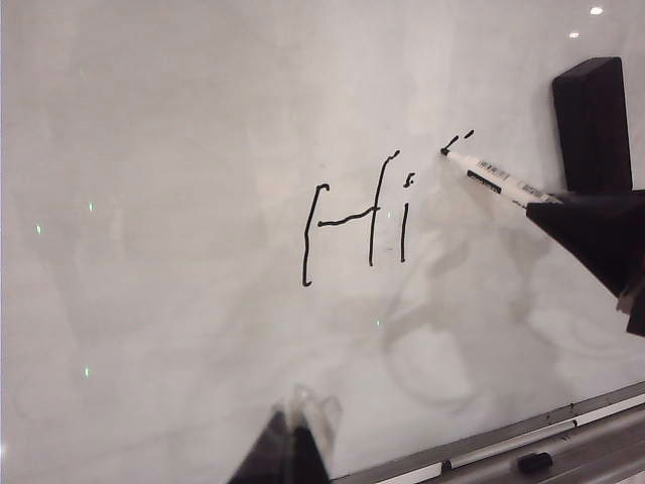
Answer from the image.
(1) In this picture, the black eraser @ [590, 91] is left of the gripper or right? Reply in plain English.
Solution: I'd say right.
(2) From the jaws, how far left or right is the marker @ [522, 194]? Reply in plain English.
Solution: 5.4 inches to the right, approximately.
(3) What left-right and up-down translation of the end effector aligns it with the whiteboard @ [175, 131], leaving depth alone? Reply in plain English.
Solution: Jog 3.3 inches to the left and 0.2 inches up.
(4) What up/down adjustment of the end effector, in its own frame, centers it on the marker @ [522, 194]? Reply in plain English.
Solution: The gripper's vertical error to the marker @ [522, 194], expressed in its own frame, is 1.6 inches down.
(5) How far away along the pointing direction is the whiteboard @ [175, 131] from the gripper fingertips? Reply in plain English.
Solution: The whiteboard @ [175, 131]: 7.9 inches.
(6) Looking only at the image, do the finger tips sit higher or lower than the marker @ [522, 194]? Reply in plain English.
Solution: In the image, the finger tips appear lower than the marker @ [522, 194].
